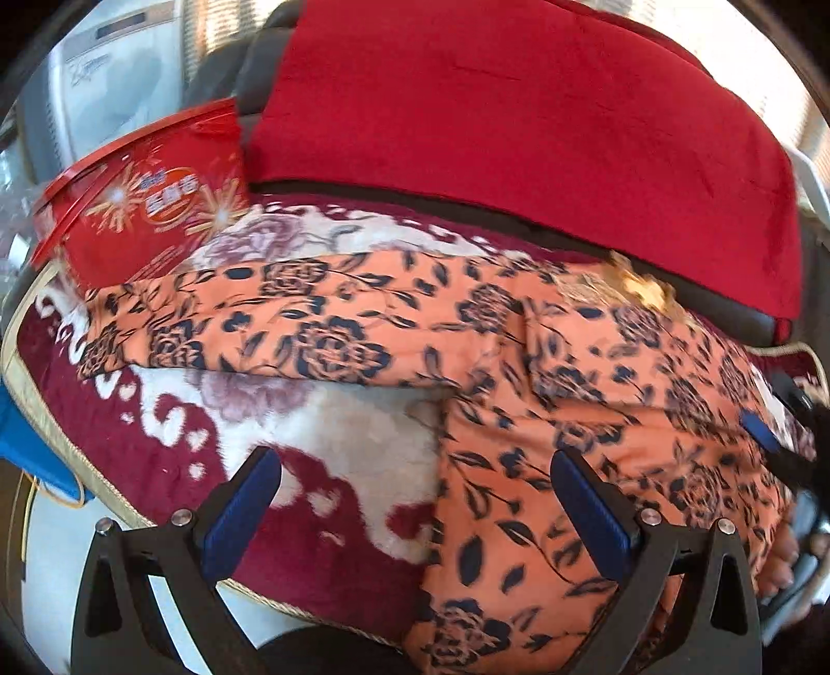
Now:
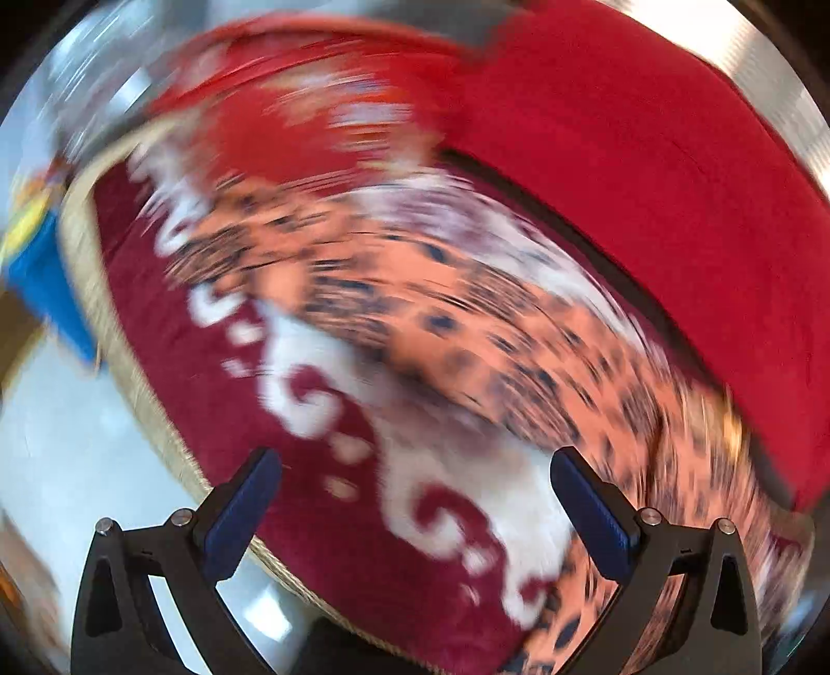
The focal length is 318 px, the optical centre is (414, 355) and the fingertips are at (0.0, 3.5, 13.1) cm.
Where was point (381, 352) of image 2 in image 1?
[202, 361]
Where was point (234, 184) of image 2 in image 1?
[96, 294]
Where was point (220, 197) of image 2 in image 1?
[93, 307]
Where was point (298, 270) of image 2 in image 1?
[145, 333]
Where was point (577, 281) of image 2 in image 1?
[395, 232]
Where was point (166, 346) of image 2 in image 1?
[90, 426]
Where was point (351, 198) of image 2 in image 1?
[182, 264]
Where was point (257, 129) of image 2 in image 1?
[95, 248]
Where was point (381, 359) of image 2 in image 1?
[203, 367]
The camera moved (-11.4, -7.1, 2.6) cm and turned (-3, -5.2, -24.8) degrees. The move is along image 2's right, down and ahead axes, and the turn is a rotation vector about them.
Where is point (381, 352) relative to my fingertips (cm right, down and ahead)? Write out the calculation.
Same point in image 1: (202, 361)
Lens distortion: too large to triangulate
Estimated depth ≈ 19.7 cm
Right of the camera = (x − centre x) × depth / focal length = (381 − 414) × 19.7 / 318 = -2.0 cm
Down from the camera = (y − centre y) × depth / focal length = (352 − 355) × 19.7 / 318 = -0.2 cm
From the fingertips = (right, down, depth) − fingertips = (-2.0, -0.2, 19.7) − (0.0, 3.5, 13.1) = (-2.0, -3.7, 6.6) cm
Would the fingertips close on that exact spot? no
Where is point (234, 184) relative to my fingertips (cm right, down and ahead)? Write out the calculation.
Same point in image 1: (96, 294)
Lens distortion: too large to triangulate
Estimated depth ≈ 21.6 cm
Right of the camera ≈ -15.7 cm
Down from the camera ≈ -14.9 cm
From the fingertips = (right, down, depth) − fingertips = (-15.7, -14.9, 21.6) − (0.0, 3.5, 13.1) = (-15.7, -18.4, 8.5) cm
Would the fingertips close on that exact spot? no
